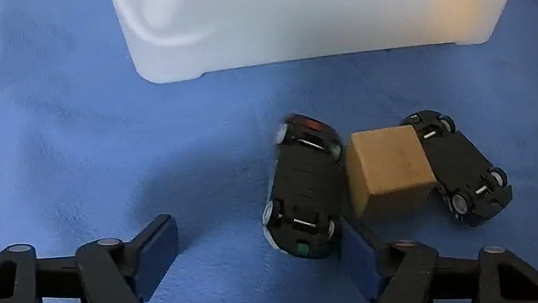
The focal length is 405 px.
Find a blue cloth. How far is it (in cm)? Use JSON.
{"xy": [67, 153], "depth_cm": 18.8}
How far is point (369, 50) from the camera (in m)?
0.234
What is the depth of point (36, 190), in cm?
17.4
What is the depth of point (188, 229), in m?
0.164
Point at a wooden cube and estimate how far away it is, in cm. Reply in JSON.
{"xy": [390, 174], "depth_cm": 15.0}
